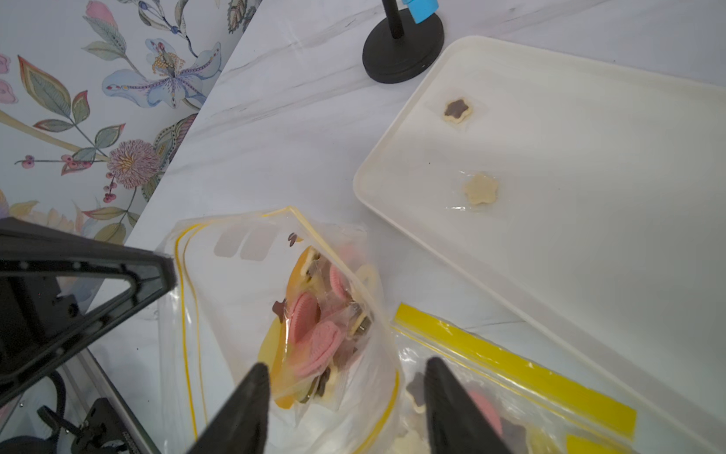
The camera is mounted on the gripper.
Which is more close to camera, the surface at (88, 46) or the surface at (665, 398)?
the surface at (665, 398)
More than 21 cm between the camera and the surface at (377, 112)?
yes
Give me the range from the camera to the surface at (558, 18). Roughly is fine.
around 34 cm
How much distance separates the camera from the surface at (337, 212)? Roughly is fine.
around 36 cm
